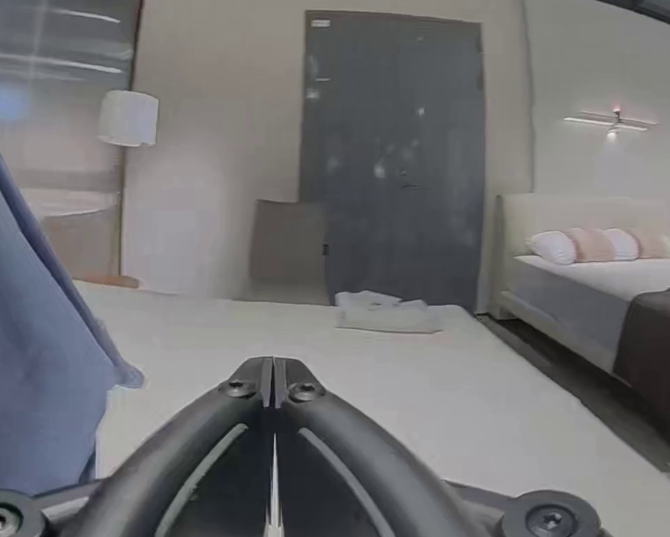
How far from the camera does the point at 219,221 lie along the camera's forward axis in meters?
2.813

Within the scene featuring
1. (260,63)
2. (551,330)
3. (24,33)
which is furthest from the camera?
(260,63)

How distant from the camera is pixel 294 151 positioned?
9.156ft

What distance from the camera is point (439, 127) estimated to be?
2836mm

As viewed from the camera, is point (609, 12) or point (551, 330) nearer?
point (551, 330)

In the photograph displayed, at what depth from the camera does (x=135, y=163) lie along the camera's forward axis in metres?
2.672

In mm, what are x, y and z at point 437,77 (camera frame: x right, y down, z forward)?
(834, -1430, 2765)

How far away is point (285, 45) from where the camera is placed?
2641 millimetres

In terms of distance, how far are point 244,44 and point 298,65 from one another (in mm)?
460

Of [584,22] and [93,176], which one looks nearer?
[93,176]

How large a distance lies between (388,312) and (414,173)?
195.9cm

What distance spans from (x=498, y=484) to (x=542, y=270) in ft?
7.137

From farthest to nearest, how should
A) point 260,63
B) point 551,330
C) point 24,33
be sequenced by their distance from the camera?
point 260,63 > point 551,330 > point 24,33

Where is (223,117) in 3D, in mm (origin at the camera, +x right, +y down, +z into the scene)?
(-818, -1106, 2696)

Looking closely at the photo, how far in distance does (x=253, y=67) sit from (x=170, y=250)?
153.3cm

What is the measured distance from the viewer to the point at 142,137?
2.067 meters

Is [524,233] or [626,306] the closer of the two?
[626,306]

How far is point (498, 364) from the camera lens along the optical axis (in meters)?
0.897

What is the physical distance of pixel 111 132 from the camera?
1.953 metres

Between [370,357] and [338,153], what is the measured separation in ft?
7.050

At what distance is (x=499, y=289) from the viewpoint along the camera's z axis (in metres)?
2.928

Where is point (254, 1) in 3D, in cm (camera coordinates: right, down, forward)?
(-59.3, -206.2, 255.4)

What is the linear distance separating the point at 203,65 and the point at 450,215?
7.339 feet
